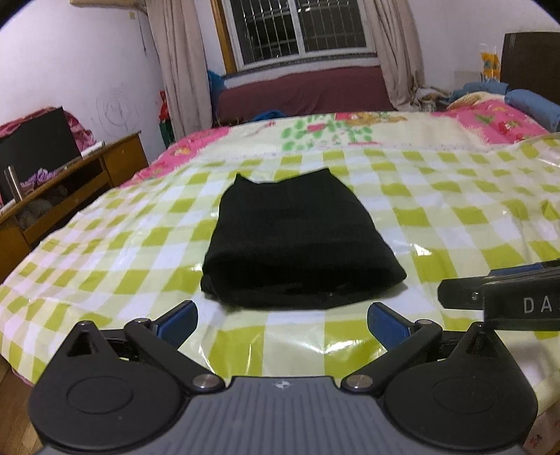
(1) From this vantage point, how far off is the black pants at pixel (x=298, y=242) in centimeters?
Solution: Its depth is about 25.6 cm.
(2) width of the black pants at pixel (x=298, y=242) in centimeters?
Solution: 18.6 cm, roughly.
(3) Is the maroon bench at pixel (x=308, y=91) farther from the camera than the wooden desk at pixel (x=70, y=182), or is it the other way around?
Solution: The maroon bench, I'd say.
